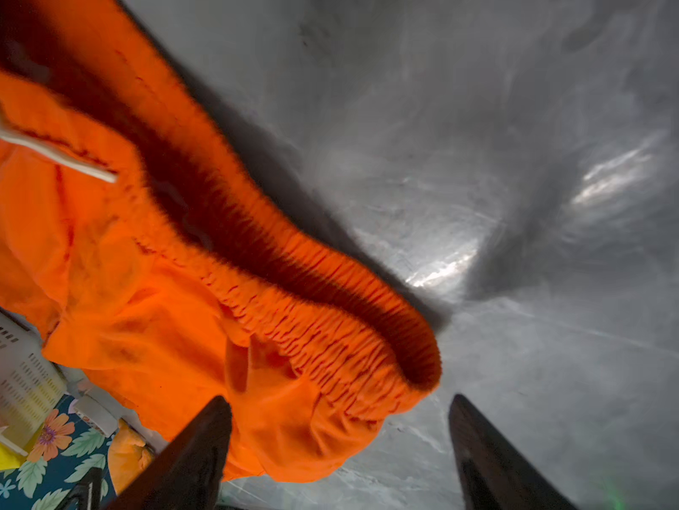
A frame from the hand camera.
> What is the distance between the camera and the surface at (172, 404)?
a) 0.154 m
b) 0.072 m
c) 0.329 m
c) 0.329 m
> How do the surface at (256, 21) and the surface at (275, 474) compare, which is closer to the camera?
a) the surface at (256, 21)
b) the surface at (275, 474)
a) the surface at (256, 21)
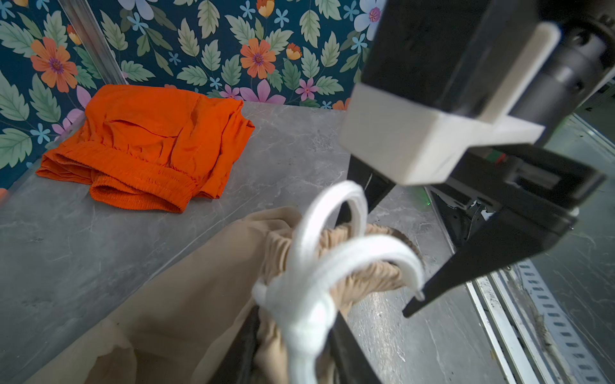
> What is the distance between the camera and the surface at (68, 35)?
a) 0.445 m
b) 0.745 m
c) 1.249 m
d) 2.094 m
a) 0.445 m
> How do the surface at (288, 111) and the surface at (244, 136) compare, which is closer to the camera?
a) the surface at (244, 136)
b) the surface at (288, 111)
a) the surface at (244, 136)
